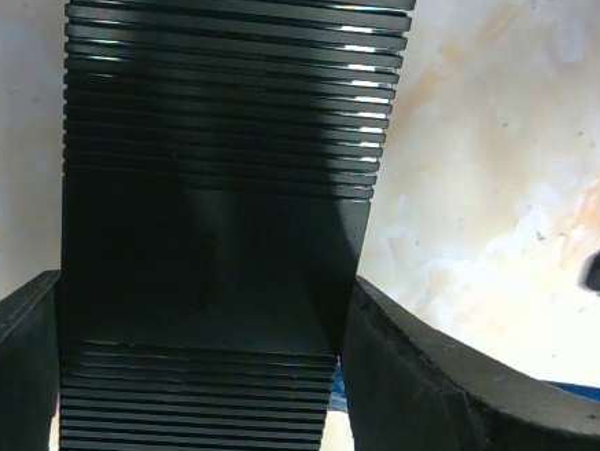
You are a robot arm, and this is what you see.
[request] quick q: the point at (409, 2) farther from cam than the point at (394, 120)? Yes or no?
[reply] No.
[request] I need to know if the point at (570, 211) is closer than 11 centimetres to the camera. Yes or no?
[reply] No.
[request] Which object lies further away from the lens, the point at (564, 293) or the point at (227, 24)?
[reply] The point at (564, 293).
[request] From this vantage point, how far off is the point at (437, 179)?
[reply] About 21.4 centimetres.
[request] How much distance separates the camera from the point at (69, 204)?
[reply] About 11.6 centimetres.
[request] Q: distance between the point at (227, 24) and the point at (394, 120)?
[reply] About 10.1 centimetres.
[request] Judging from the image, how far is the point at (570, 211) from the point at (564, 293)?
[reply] About 3.6 centimetres.
